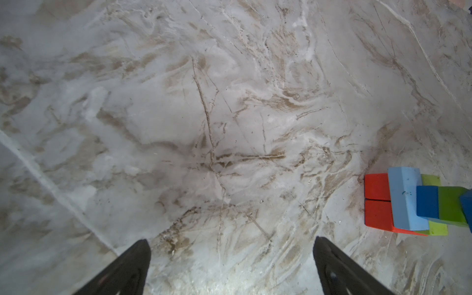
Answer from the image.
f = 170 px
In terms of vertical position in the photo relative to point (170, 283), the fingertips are further up.
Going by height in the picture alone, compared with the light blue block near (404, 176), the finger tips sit lower.
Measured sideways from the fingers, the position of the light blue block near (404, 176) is 18.2 cm to the right.
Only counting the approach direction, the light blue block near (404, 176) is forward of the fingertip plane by 8.4 cm.
